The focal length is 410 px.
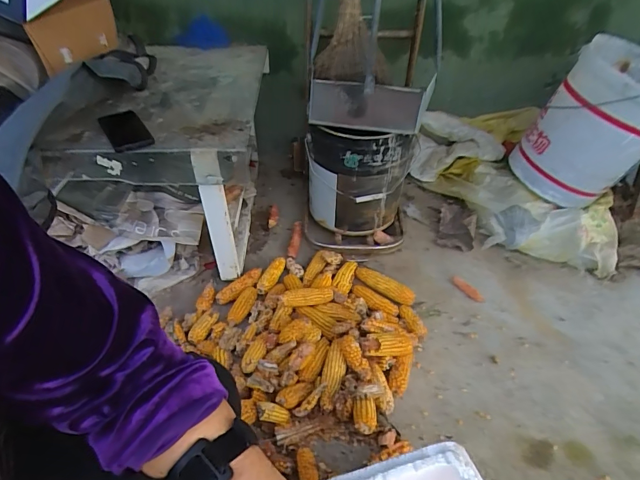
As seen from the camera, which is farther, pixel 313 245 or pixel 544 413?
pixel 313 245

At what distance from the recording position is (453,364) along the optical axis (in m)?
0.99

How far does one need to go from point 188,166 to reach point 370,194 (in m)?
0.49

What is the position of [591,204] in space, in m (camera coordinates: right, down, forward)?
(0.779, -0.102, 1.237)

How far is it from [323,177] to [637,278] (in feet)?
3.12

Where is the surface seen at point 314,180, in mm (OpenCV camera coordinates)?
(-20, -175, 1216)

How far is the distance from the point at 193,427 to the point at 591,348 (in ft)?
3.51

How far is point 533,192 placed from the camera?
124.2cm

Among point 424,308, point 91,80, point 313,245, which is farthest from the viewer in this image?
point 313,245

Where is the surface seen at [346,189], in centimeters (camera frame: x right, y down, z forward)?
(7.0, -13.8, 113.3)

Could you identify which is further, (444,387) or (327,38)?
(327,38)

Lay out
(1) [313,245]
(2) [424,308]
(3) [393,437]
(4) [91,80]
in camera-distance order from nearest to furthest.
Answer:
(3) [393,437] → (4) [91,80] → (2) [424,308] → (1) [313,245]

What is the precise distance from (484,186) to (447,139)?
22.2cm

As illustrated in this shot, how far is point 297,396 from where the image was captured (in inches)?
33.21

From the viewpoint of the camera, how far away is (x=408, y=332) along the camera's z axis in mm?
1009

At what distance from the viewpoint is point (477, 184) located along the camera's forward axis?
1378mm

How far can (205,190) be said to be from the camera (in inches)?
35.62

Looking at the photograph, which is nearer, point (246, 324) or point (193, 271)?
point (246, 324)

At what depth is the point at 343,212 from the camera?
47.58 inches

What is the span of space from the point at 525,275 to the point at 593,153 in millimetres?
366

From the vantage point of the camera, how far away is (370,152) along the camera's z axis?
40.89 inches

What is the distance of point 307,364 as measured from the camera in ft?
2.96

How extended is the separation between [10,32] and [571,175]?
1454 mm
